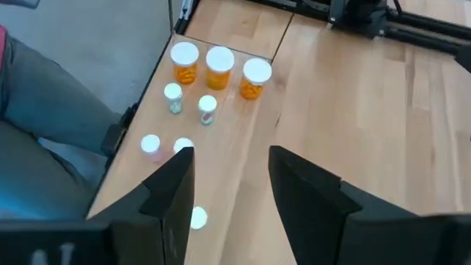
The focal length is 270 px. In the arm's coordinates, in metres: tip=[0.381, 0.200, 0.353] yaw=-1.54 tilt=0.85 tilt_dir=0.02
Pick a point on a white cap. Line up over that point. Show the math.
White cap: pixel (257, 67)
Going straight down, the gripper lands at: (216, 229)
Error right in the picture ≈ 0.064 m
Error up in the picture ≈ 0.229 m
Picture right, in the arm's axes = (cos(yaw), sin(yaw)) = (cos(-1.54), sin(-1.54)) = (0.031, -1.000)
Picture up, in the arm's axes = (-sin(yaw), cos(yaw)) = (1.000, 0.031)
Move = error right · picture right + error up · picture up = 0.064 · (0.031, -1.000) + 0.229 · (1.000, 0.031) = (0.231, -0.057) m
Goal = tip + move = (0.381, 0.200) + (0.231, -0.057) = (0.612, 0.143) m
Distance to move = √(0.231² + (-0.057)²) = 0.238 m
Already lined up (within 0.02 m)? 0.238 ≥ 0.02, so no
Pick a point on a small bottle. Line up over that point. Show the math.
Small bottle: pixel (173, 89)
Going straight down, the gripper lands at: (216, 229)
Error right in the picture ≈ -0.067 m
Error up in the picture ≈ 0.190 m
Picture right, in the arm's axes = (cos(yaw), sin(yaw)) = (cos(-1.54), sin(-1.54)) = (0.031, -1.000)
Picture up, in the arm's axes = (-sin(yaw), cos(yaw)) = (1.000, 0.031)
Move = error right · picture right + error up · picture up = -0.067 · (0.031, -1.000) + 0.190 · (1.000, 0.031) = (0.188, 0.073) m
Goal = tip + move = (0.381, 0.200) + (0.188, 0.073) = (0.569, 0.273) m
Distance to move = √(0.188² + 0.073²) = 0.202 m
Already lined up (within 0.02 m)? 0.202 ≥ 0.02, so no
